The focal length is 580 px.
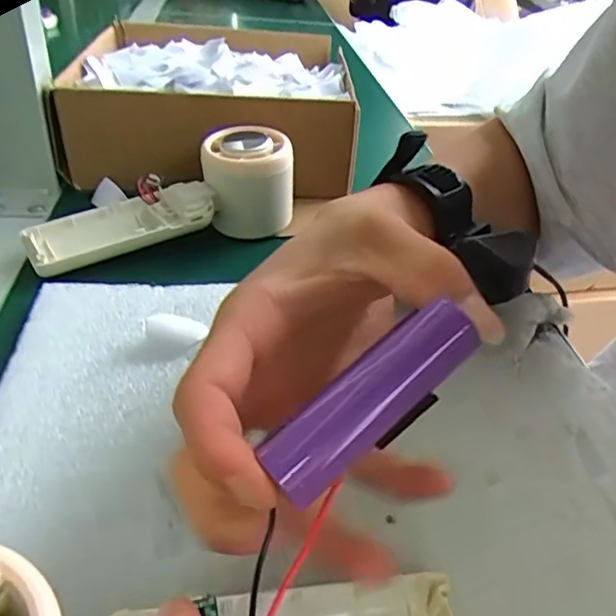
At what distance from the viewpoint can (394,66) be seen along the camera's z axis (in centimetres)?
106.5

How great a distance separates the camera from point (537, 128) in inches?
13.00

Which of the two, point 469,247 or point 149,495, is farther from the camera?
point 469,247

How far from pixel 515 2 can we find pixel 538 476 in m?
1.863

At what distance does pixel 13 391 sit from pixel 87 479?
0.059 meters

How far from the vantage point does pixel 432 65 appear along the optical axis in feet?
3.691

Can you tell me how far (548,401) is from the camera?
0.859 ft

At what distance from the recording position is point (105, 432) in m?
0.229

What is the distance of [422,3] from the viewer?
1.131 meters

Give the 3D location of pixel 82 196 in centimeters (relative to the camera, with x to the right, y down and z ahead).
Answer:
(-15.5, -7.6, 40.0)

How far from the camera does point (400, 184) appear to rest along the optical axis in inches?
11.31

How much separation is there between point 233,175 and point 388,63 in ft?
2.685

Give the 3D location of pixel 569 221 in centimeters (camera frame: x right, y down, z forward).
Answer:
(14.3, -4.7, 32.0)

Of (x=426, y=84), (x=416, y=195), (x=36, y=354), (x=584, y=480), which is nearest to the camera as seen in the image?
(x=584, y=480)

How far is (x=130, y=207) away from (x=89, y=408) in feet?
0.536

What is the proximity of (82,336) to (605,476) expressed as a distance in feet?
0.759

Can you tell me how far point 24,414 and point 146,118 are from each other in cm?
23.3

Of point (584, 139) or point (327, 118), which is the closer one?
point (584, 139)

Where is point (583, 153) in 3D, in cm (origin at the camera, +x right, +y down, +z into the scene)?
(14.2, -8.0, 30.2)

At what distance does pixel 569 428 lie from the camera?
250mm

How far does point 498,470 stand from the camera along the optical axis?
231 millimetres

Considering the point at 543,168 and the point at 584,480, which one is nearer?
the point at 584,480

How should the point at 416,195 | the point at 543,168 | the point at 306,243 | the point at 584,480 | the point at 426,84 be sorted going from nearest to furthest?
the point at 306,243, the point at 584,480, the point at 416,195, the point at 543,168, the point at 426,84
